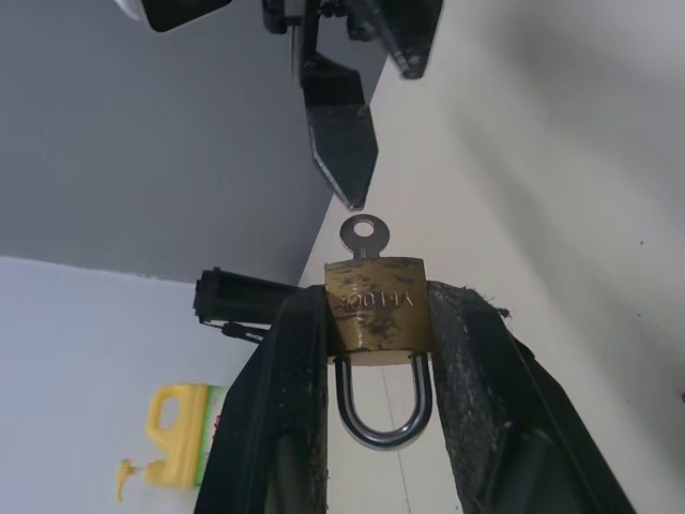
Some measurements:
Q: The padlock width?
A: 2.0 cm
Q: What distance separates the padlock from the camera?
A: 9.2 cm
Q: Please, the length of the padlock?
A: 5.8 cm
